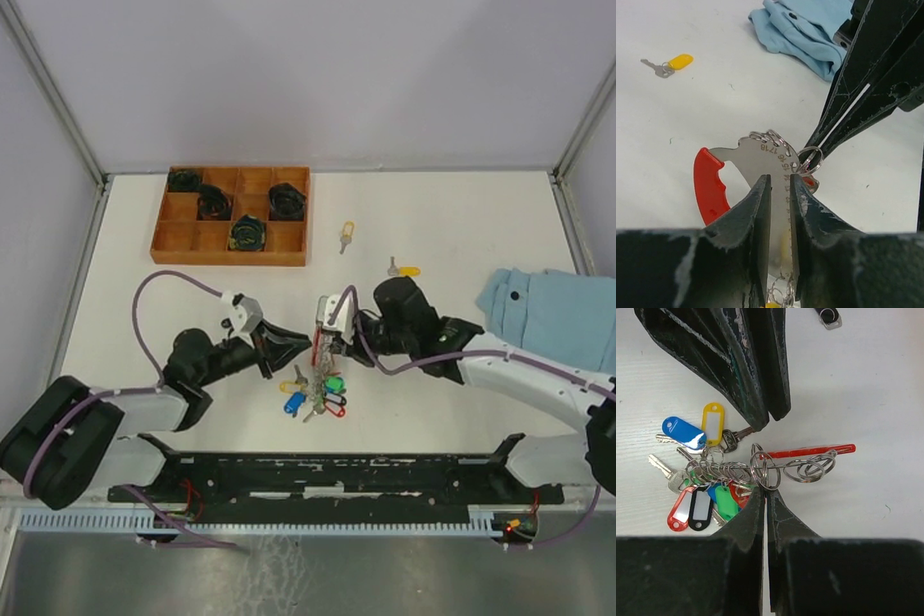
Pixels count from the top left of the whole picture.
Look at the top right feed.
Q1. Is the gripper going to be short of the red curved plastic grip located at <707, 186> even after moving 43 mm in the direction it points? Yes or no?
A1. no

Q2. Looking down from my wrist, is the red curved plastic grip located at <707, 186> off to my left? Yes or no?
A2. yes

